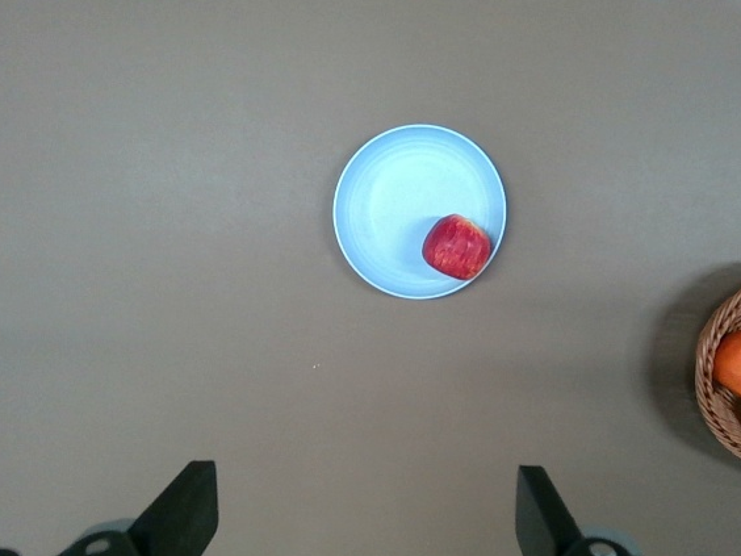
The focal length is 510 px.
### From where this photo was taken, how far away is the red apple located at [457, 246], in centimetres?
56.4 cm

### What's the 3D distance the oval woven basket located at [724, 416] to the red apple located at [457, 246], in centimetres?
37.8 cm

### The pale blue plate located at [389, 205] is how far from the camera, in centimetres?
60.4 cm

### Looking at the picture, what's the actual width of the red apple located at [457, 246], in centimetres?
7.2 cm

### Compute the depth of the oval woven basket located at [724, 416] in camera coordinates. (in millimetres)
598 mm

